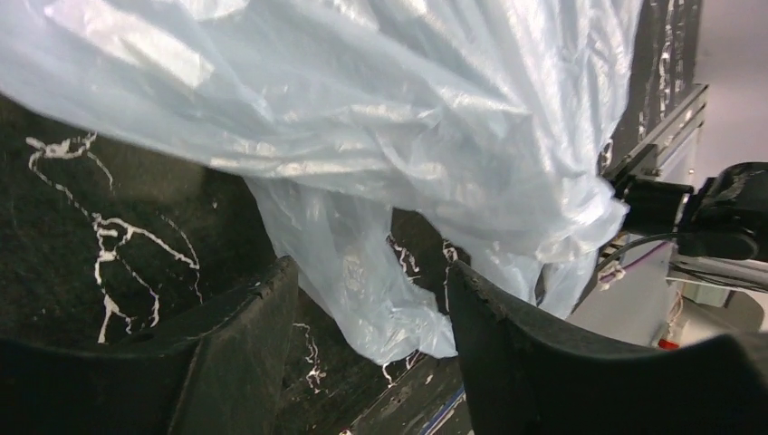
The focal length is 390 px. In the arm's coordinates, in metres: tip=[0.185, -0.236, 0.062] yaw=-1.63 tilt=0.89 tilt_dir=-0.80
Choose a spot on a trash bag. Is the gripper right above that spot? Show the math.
Trash bag: pixel (433, 108)
Going straight down, the gripper lands at: (311, 240)
Offset right in the image ≈ 0.025 m
Offset up in the image ≈ 0.059 m
Image right, in the arm's axes = (cos(yaw), sin(yaw)) = (cos(-1.63), sin(-1.63)) = (-0.059, -0.998)
Image up, in the arm's axes = (-sin(yaw), cos(yaw)) = (0.998, -0.059)
Move = offset right * image right + offset up * image up = 0.025 * (-0.059, -0.998) + 0.059 * (0.998, -0.059) = (0.057, -0.028) m
Target = tip + move = (0.185, -0.236) + (0.057, -0.028) = (0.242, -0.264) m
Distance to move = sqrt(0.057^2 + (-0.028)^2) = 0.064 m
Lined up (within 0.02 m)? 0.064 >= 0.02, so no
